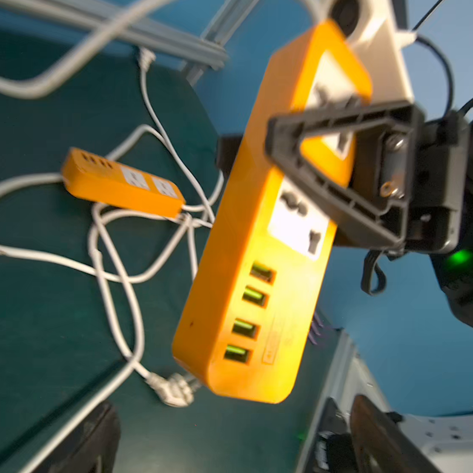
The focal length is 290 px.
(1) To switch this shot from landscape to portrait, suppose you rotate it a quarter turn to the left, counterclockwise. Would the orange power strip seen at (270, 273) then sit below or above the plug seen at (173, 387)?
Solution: above
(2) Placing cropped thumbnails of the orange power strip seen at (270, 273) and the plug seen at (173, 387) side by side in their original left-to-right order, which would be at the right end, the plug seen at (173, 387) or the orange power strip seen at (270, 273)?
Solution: the orange power strip
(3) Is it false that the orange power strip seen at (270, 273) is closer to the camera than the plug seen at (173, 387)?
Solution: no
